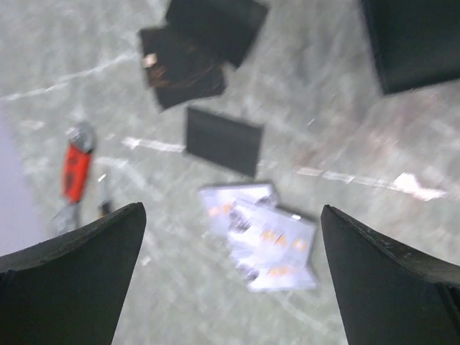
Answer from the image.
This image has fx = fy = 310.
Figure out whether the silver VIP card at (219, 197) lies left or right of the hand. Answer in a sentence. Answer: Compared with the jaws, the silver VIP card at (219, 197) is off to the left.
Figure out whether the black card at (223, 140) lies left or right of the hand. Answer in a sentence. Answer: Compared with the jaws, the black card at (223, 140) is off to the left.
How far ahead of the fingertips, in the direction they point, is the silver VIP card at (219, 197)? Answer in a sentence. Answer: In the pointing direction, the distance still to close between the jaws and the silver VIP card at (219, 197) is 10.3 cm.
What's the remaining forward stroke to the black card at (223, 140)? Answer in a sentence. Answer: The fingertips would draw even with the black card at (223, 140) after a forward move of 13.3 cm.
